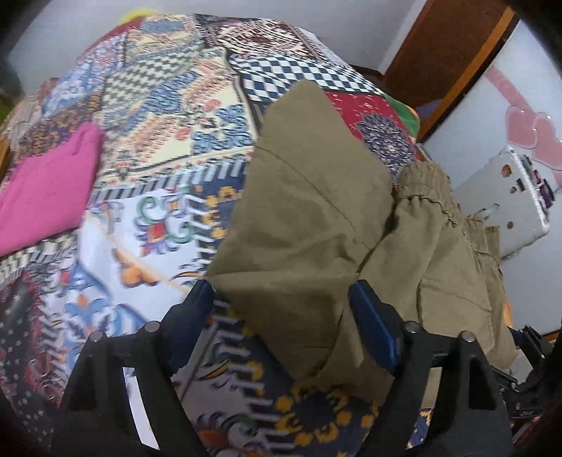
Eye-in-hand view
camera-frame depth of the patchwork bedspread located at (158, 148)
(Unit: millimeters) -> It's about 148 millimeters away.
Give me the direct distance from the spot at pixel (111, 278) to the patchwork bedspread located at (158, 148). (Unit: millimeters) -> Somewhere around 108 millimeters.
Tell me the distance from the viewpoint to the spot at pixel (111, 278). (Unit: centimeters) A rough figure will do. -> Looks like 11 centimeters.
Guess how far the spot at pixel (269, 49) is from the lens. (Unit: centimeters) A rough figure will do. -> It's 27 centimeters away.
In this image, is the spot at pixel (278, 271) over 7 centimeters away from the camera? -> yep
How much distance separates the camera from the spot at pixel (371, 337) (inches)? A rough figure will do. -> Approximately 3 inches.
